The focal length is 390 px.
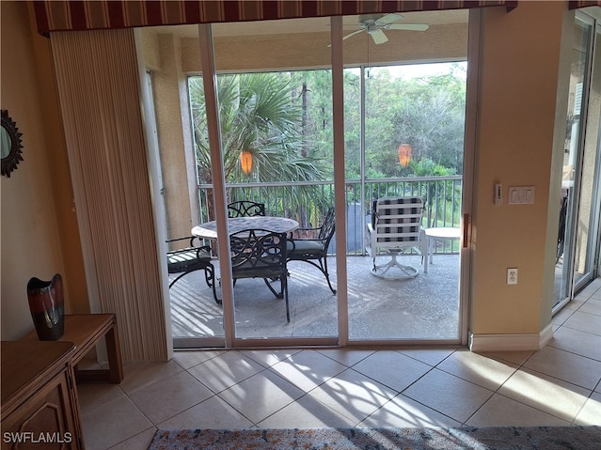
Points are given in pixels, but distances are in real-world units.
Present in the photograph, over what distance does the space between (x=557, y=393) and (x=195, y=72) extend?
2909 mm

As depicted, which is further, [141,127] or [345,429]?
[141,127]

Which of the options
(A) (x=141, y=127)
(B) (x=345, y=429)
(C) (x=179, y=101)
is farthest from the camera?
(C) (x=179, y=101)

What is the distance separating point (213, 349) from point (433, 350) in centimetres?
154

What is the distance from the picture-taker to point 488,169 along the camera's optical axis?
2.40 meters

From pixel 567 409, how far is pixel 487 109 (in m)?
1.70

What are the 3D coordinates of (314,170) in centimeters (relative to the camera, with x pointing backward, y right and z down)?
(-277, 10, -39)

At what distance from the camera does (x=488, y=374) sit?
2.34 metres

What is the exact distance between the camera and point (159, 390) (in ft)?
7.64

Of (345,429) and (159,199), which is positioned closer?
(345,429)

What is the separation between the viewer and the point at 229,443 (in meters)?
1.86

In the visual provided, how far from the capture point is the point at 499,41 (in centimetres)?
227

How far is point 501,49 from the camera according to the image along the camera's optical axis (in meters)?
2.27

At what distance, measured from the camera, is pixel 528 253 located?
2490 mm

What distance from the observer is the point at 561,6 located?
7.21 feet

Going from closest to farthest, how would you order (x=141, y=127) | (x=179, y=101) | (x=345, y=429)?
1. (x=345, y=429)
2. (x=141, y=127)
3. (x=179, y=101)

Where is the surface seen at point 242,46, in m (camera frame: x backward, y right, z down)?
(-2.64, -0.40, -1.21)

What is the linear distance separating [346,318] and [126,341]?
1512 millimetres

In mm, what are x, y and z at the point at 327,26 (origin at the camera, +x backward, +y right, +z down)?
(-2421, 170, -1236)

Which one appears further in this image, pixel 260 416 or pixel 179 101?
pixel 179 101

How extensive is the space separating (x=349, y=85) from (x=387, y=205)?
129 cm

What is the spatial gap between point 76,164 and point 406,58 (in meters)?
2.39

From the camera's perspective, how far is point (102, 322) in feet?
7.42
